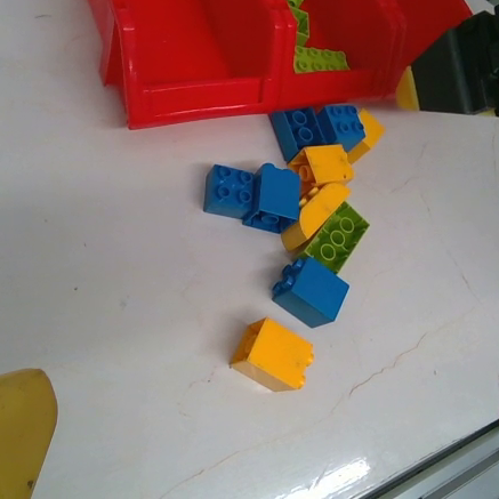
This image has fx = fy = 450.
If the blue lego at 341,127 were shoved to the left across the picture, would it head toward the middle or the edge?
the middle

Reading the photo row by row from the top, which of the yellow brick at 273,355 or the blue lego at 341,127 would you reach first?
the blue lego

